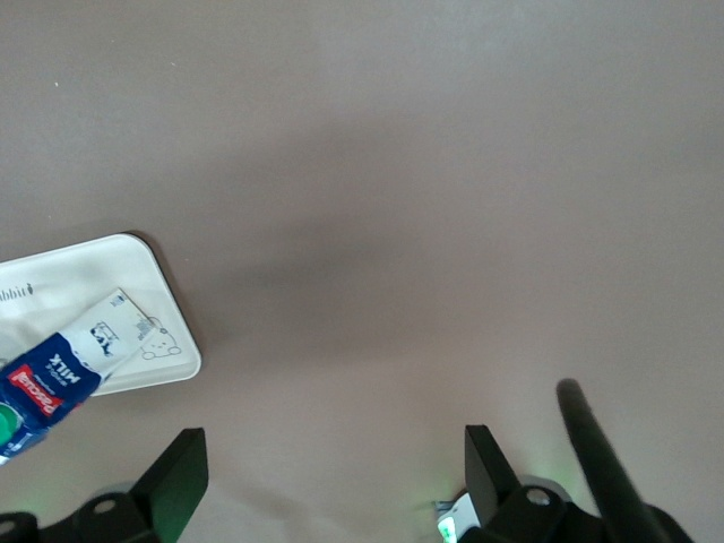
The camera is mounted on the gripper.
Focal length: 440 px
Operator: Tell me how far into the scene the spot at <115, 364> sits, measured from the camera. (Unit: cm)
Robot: 50.9 centimeters
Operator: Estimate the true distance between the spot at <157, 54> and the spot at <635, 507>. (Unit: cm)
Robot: 52.8 centimeters
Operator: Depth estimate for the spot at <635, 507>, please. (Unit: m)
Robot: 0.093 meters
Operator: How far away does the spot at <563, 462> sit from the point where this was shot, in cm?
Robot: 64.2 centimeters
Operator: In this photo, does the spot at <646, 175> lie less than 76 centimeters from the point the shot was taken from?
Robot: yes
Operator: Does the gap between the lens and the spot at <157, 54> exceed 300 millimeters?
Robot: yes
